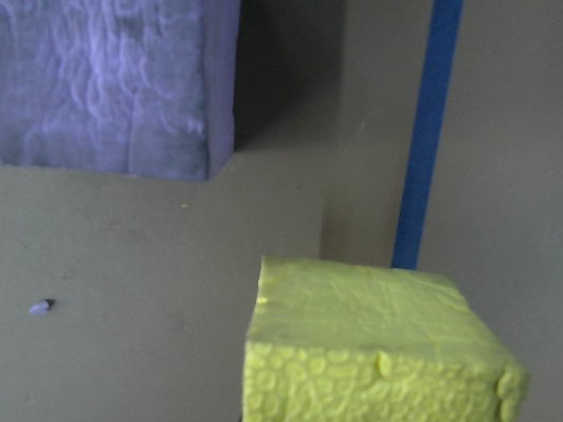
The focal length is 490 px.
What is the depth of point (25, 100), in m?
0.10
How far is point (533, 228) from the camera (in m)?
0.18
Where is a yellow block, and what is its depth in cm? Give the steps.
Location: (382, 394)
Edges: (244, 380), (522, 397)
Apparent size = sqrt((522 - 244)**2 + (397 - 380)**2) = 279 px
Physical size ~ 5.6 cm
Depth = focal length * physical size / apparent size = 490 * 5.6 / 279 = 9.8 cm
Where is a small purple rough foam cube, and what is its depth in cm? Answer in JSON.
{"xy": [118, 86], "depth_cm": 10.4}
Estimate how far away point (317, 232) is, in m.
0.18
